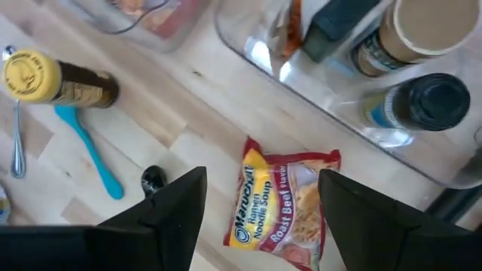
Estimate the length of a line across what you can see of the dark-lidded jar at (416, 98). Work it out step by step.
Actual span ~ 4.1 cm
Endpoints: (416, 78), (416, 129)
Span in pixels = 129 - 78 = 51 px
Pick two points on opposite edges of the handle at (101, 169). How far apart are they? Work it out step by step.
Actual span ~ 11.6 cm
Endpoints: (73, 125), (120, 198)
Span in pixels = sqrt((120 - 73)**2 + (198 - 125)**2) = 87 px
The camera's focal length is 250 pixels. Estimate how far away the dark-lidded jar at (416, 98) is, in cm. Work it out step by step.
Depth = focal length * actual span / span in pixels = 250 * 4.1 / 51 = 20.1 cm
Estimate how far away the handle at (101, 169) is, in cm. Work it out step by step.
Depth = focal length * actual span / span in pixels = 250 * 11.6 / 87 = 33.3 cm
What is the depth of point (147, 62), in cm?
32.2
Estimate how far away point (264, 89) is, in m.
0.307
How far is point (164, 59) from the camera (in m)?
0.319
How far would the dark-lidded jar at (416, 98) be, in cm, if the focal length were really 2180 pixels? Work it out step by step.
Depth = focal length * actual span / span in pixels = 2180 * 4.1 / 51 = 175.3 cm
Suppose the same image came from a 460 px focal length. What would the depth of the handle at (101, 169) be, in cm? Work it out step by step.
Depth = focal length * actual span / span in pixels = 460 * 11.6 / 87 = 61.3 cm
